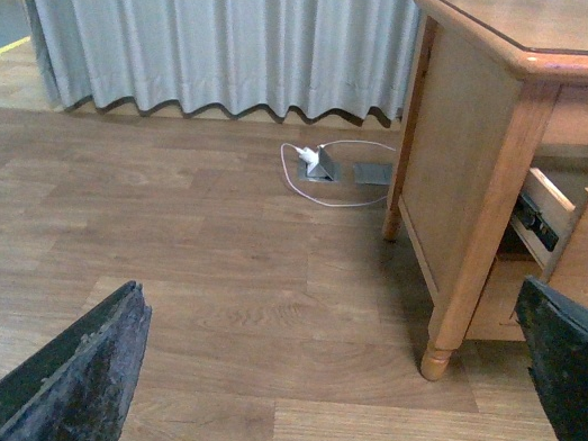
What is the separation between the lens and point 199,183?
1236mm

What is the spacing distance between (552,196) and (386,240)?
23.35 inches

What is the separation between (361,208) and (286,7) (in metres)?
0.719

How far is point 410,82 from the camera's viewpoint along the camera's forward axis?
82.9 centimetres

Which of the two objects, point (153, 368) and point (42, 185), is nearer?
point (153, 368)

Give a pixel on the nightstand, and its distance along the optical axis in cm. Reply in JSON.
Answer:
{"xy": [475, 149], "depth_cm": 54.6}

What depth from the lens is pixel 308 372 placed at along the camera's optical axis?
740 millimetres

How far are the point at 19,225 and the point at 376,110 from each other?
3.844 feet

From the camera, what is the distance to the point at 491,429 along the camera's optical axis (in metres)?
0.666

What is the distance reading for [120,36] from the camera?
144.9cm

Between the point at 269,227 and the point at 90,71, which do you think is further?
the point at 90,71

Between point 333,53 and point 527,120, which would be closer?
point 527,120

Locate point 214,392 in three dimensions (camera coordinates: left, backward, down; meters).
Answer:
(0.125, -0.702, 0.267)

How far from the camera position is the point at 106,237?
101.6cm

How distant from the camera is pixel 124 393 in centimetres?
8.7

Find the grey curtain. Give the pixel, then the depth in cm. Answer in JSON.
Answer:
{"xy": [228, 25], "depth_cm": 142.6}

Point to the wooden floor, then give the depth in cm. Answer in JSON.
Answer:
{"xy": [150, 216], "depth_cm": 109.6}

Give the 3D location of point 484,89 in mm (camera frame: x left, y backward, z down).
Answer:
(-220, -519, -152)

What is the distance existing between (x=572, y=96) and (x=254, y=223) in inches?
29.83

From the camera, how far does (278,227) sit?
3.536ft
